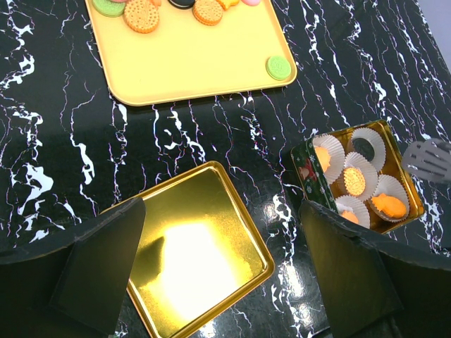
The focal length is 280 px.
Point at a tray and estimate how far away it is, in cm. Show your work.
Pixel: (188, 59)
Edges: (99, 52), (289, 52)
Size in the image = 289 - 99 = 190 px
Physical size ≈ 30.6 cm
Depth = focal length * physical size / size in the image = 280 * 30.6 / 190 = 45.1 cm
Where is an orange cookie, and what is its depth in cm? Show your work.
Pixel: (141, 15)
Edges: (124, 16), (158, 16)
Size in the image = 158 - 124 = 34 px
Physical size ≈ 4.9 cm
Depth = focal length * physical size / size in the image = 280 * 4.9 / 34 = 40.4 cm
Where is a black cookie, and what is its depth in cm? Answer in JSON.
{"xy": [361, 144], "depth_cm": 46.6}
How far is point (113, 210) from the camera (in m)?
0.119
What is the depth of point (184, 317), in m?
0.327
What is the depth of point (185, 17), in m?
0.433
